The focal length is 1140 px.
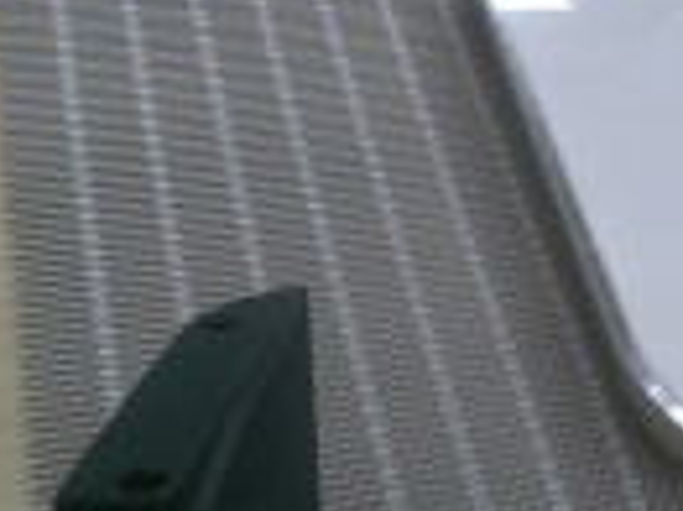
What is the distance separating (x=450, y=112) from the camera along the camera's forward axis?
22.3 centimetres

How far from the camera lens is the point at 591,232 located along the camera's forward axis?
0.618 ft

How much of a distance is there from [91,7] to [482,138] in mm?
79

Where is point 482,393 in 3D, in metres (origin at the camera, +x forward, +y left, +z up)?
(0.185, -0.024, -0.023)

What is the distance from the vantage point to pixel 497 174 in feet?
0.71

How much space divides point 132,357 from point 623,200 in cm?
9.6

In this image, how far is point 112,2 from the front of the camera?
22.9 centimetres

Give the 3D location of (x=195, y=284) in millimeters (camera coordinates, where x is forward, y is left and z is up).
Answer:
(192, 23, -5)

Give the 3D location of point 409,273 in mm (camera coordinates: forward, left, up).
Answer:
(198, -12, -3)

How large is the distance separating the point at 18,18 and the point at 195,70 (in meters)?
0.03

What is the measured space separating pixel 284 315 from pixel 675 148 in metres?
0.15

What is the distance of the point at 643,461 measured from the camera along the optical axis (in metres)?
0.18

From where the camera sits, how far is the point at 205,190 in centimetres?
20.4

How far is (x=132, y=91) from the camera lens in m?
0.22

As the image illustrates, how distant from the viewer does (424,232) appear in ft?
0.67

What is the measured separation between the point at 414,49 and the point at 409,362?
0.07 metres

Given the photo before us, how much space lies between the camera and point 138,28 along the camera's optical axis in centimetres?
22.6

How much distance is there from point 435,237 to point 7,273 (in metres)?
0.07
